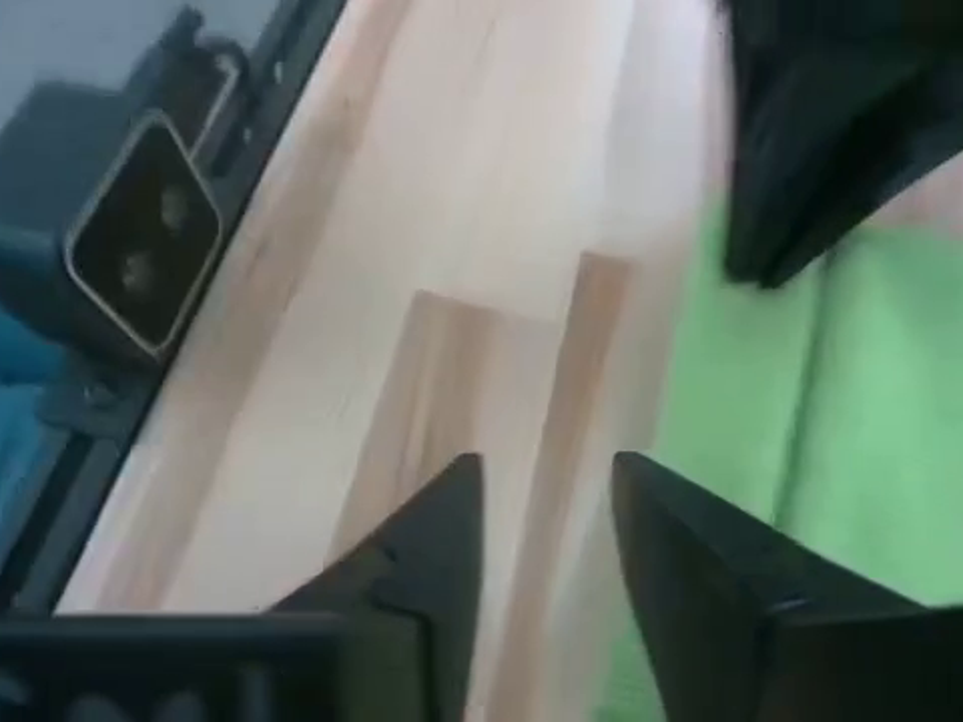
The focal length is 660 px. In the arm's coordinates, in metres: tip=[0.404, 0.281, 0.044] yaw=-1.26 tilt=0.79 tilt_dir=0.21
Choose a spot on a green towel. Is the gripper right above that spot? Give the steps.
Green towel: pixel (895, 410)
Going straight down, the gripper lands at: (505, 533)
Error right in the image ≈ 0.110 m
Error up in the image ≈ 0.035 m
Image right, in the arm's axes = (cos(yaw), sin(yaw)) = (cos(-1.26), sin(-1.26)) = (0.306, -0.952)
Image up, in the arm's axes = (-sin(yaw), cos(yaw)) = (0.952, 0.306)
Move = error right × image right + error up × image up = 0.110 × (0.306, -0.952) + 0.035 × (0.952, 0.306) = (0.067, -0.094) m
Goal = tip + move = (0.404, 0.281) + (0.067, -0.094) = (0.471, 0.187) m
Length of the move = √(0.067² + (-0.094)²) = 0.115 m
Lined up (within 0.02 m)? 0.115 ≥ 0.02, so no
